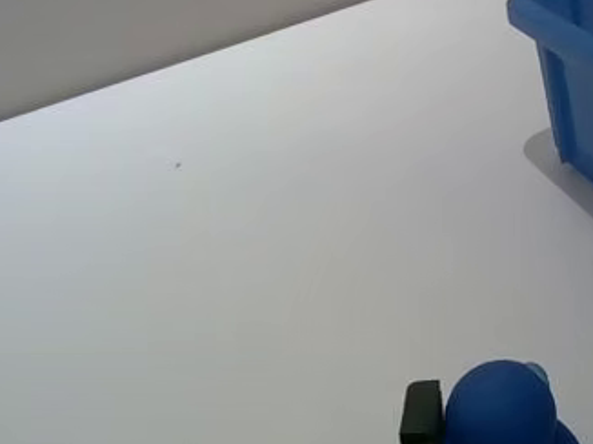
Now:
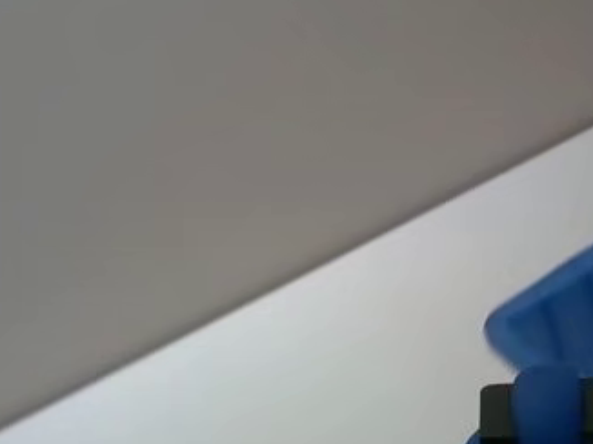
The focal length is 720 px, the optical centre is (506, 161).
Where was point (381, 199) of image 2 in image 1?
out of view
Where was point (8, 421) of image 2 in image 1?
[7, 112]
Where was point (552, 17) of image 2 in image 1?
out of view
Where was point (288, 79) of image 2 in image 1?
out of view
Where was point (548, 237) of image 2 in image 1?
hidden
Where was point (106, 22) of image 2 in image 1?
out of view
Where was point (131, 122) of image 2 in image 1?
out of view
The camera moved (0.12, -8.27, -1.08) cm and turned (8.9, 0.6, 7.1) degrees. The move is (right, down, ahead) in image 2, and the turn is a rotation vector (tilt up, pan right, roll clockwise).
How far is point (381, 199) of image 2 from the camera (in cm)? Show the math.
Same point in image 1: out of view, so can't triangulate
Estimated depth ≈ 52.8 cm
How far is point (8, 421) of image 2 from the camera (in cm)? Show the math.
Same point in image 1: (7, 112)
Lens distortion: too large to triangulate
Estimated depth ≈ 42.9 cm
